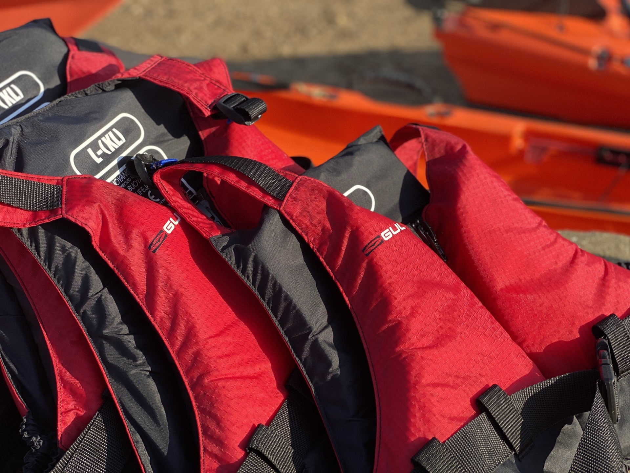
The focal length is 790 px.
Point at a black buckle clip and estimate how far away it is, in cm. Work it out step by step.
Pixel: (607, 376)
Edges: (601, 338), (615, 423)
Size in pixels = sqrt((615 - 601)^2 + (423 - 338)^2) = 86 px
Physical size: about 7.8 cm
Distance from the camera = focal length * physical size / size in pixels = 790 * 7.8 / 86 = 71.7 cm
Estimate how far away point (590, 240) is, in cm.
106.3
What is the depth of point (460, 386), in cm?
70.0
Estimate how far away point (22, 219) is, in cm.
72.8
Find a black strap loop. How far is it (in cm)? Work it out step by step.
Pixel: (252, 172)
Edges: (186, 158), (290, 187)
Size in pixels = sqrt((290 - 186)^2 + (187 - 158)^2) = 108 px
Physical size: about 10.3 cm
Distance from the camera = focal length * physical size / size in pixels = 790 * 10.3 / 108 = 75.3 cm
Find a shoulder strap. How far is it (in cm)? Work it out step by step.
Pixel: (184, 79)
Edges: (118, 74), (232, 92)
Size in pixels = sqrt((232 - 118)^2 + (92 - 74)^2) = 115 px
Physical size: about 12.3 cm
Distance from the camera = focal length * physical size / size in pixels = 790 * 12.3 / 115 = 84.5 cm
